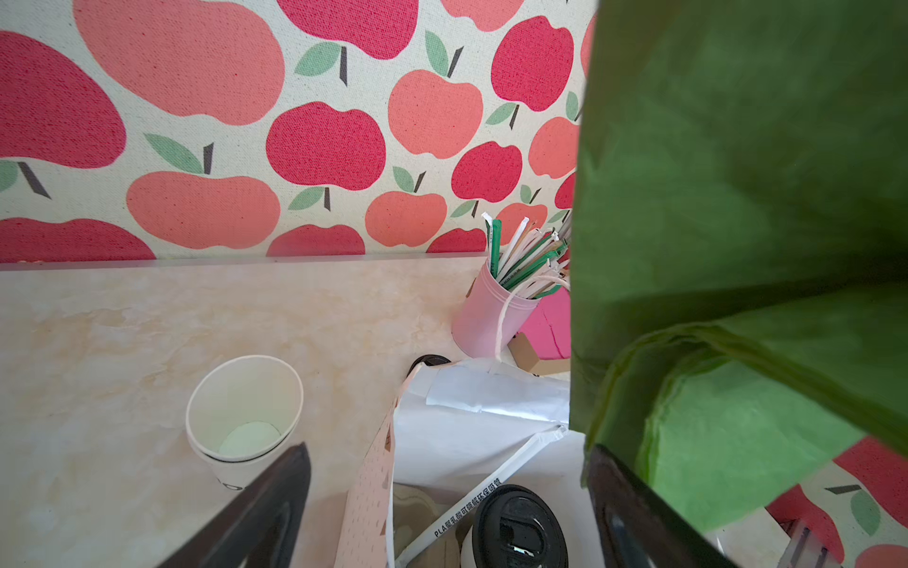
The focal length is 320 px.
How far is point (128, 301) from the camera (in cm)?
42.2
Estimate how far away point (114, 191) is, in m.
0.403
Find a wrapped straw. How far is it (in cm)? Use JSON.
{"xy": [488, 487], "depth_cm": 30.4}
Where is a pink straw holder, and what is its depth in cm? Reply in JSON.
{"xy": [491, 315], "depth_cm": 49.5}
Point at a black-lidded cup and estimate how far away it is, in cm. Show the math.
Pixel: (520, 528)
Opposite edges: (472, 526), (559, 526)
Size in the image = 559 - 472 = 87 px
Physical size ≈ 8.1 cm
Distance from the camera = focal length * physical size / size in the image = 320 * 8.1 / 87 = 29.8 cm
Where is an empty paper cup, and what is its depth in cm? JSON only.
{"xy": [246, 408], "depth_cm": 34.5}
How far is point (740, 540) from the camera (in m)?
0.529
